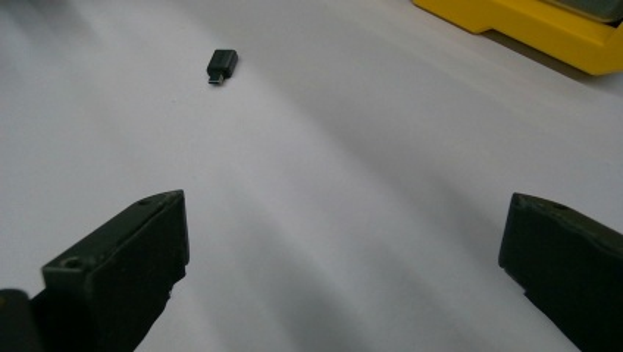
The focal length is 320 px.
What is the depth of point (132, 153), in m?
0.173
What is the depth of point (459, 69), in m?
0.186
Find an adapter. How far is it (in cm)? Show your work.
Position in the image: (222, 65)
Opposite edges: (207, 67), (234, 67)
Apparent span = 234 − 207 = 27 px
True span ≈ 1.6 cm
Distance = focal length × true span ÷ apparent span = 320 × 1.6 ÷ 27 = 19.0 cm
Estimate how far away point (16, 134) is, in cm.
18.7
